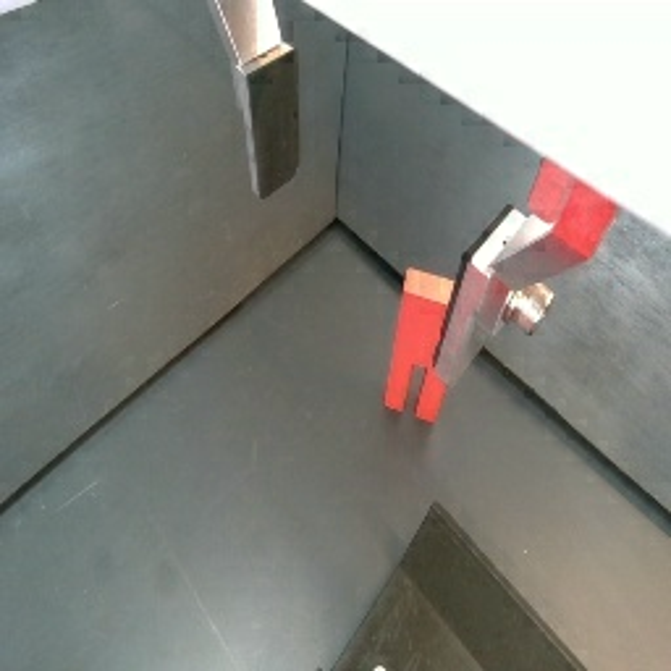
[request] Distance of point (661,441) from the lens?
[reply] 10.9 inches
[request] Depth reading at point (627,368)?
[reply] 11.3 inches
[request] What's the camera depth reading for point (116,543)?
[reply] 10.7 inches
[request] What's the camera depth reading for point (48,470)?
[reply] 11.6 inches
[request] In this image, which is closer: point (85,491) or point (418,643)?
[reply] Point (418,643)
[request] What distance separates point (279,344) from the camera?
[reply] 13.7 inches
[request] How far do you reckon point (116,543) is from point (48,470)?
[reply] 2.8 inches
